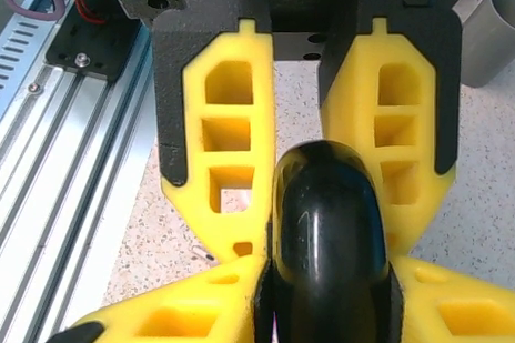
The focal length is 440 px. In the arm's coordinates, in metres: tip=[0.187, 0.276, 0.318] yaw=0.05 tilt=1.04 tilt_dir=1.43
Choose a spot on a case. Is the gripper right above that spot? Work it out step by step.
Case: at (329, 255)
Going straight down, the gripper lands at: (325, 276)
Error right in the picture ≈ -0.005 m
Error up in the picture ≈ -0.001 m
Picture right, in the arm's axes = (cos(yaw), sin(yaw)) = (cos(0.05), sin(0.05)) = (0.999, 0.050)
Picture up, in the arm's axes = (-sin(yaw), cos(yaw)) = (-0.050, 0.999)
Move = error right · picture right + error up · picture up = -0.005 · (0.999, 0.050) + (-0.001) · (-0.050, 0.999) = (-0.005, -0.001) m
New position = tip + move = (0.187, 0.276) + (-0.005, -0.001) = (0.182, 0.275) m
Length of the move = √((-0.005)² + (-0.001)²) = 0.005 m
Lined up (within 0.02 m)? 0.005 < 0.02, so yes
